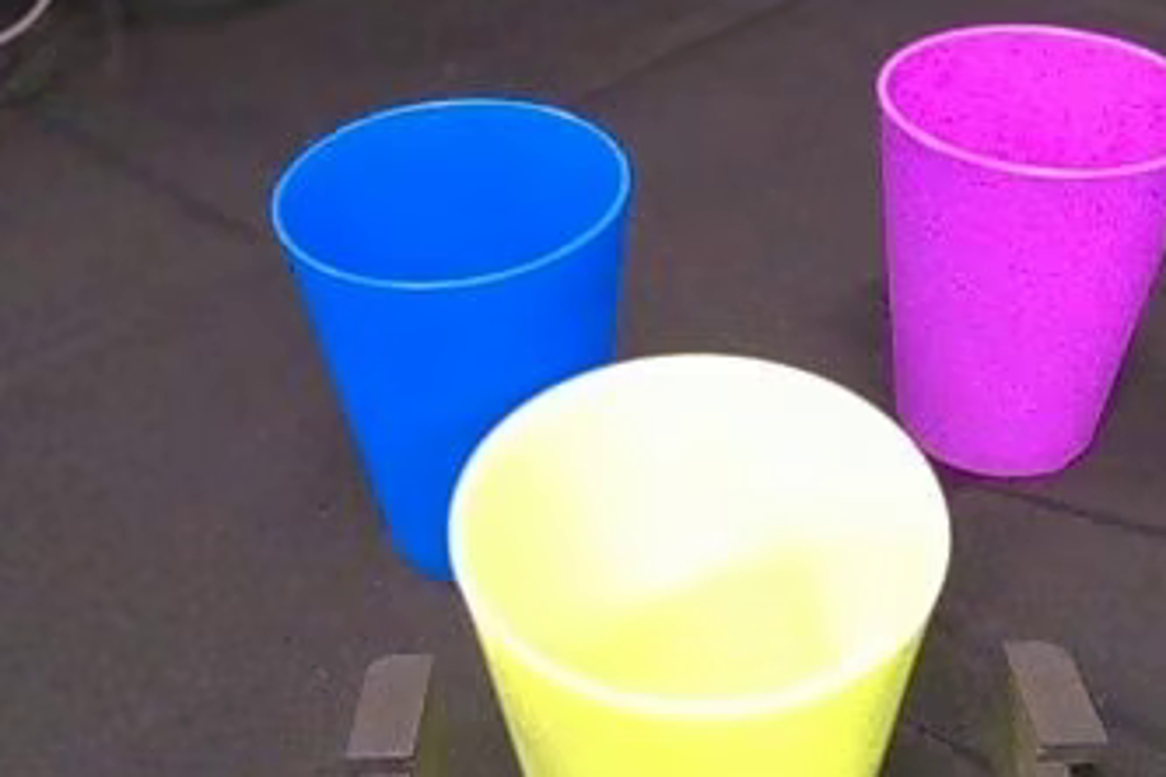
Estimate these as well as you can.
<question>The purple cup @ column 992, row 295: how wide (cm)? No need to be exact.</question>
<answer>5 cm.</answer>
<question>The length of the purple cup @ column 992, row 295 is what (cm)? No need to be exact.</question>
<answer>9 cm.</answer>
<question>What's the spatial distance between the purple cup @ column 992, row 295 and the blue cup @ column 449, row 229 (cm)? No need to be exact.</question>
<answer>11 cm.</answer>
